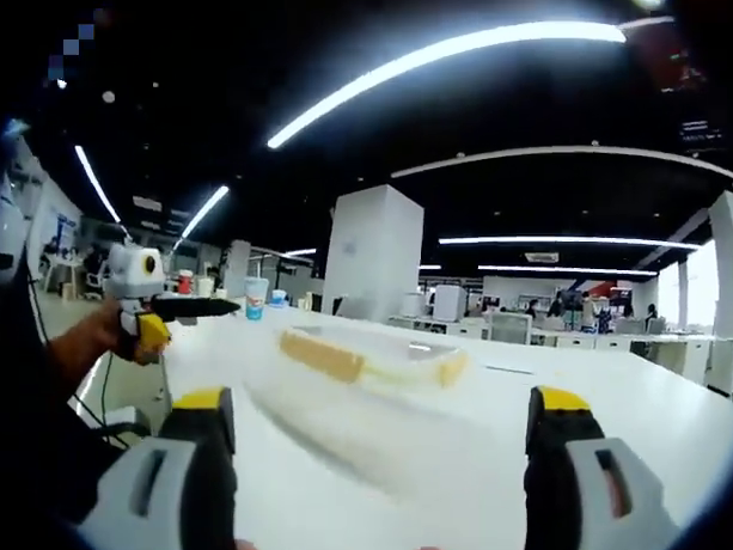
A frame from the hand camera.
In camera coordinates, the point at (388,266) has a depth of 336 centimeters.
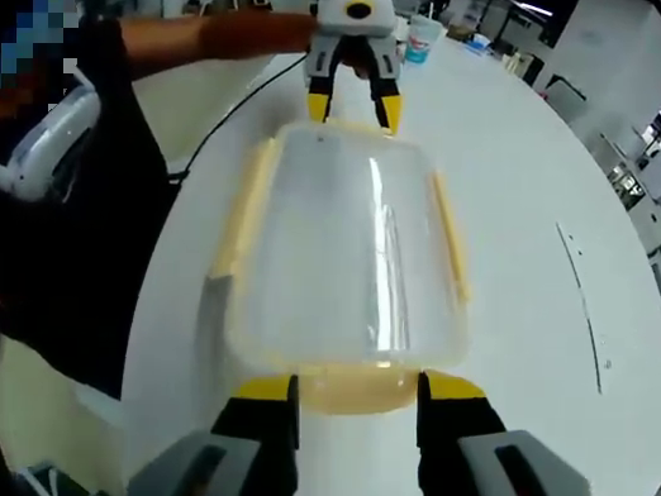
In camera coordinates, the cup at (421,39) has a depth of 56 centimeters.
